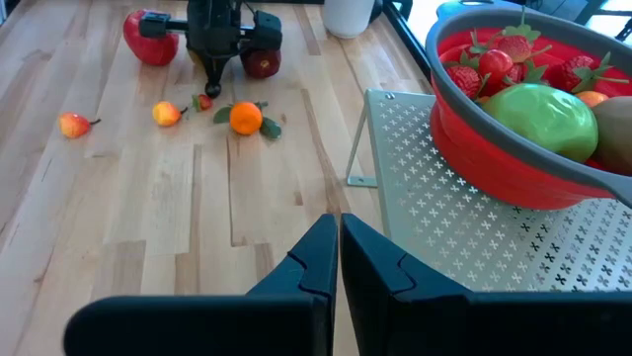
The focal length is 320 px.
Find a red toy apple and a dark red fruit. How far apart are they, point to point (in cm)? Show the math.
Red toy apple: pixel (154, 50), depth: about 48.8 cm
Dark red fruit: pixel (495, 63), depth: about 25.1 cm
Difference in the image plane: about 40.0 cm
Depth difference = 48.8 - 25.1 = 23.7 cm
Total distance = sqrt(difference in the image plane^2 + depth difference^2) = sqrt(40.0^2 + 23.7^2) = 46.5 cm
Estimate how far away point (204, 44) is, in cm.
42.6
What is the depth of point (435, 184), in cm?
25.5
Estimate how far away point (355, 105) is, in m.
0.515
